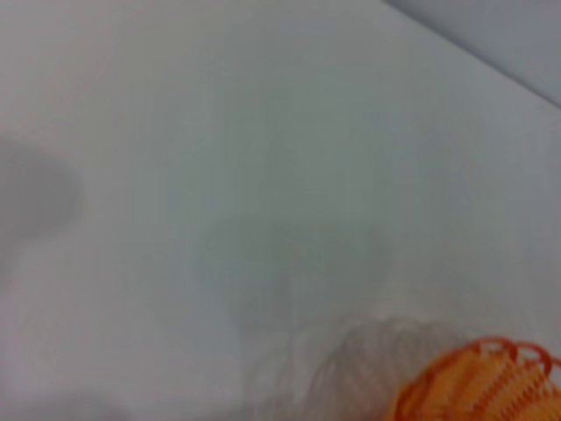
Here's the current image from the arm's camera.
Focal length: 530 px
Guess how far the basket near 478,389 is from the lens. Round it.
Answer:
26 cm
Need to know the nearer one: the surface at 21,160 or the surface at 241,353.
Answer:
the surface at 21,160
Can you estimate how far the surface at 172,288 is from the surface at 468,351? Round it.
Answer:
13 cm
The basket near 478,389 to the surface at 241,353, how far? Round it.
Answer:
12 cm
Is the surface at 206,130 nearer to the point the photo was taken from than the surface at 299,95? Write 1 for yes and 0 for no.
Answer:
1
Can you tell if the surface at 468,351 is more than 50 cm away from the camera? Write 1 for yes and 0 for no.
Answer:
0
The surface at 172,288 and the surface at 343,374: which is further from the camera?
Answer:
the surface at 343,374
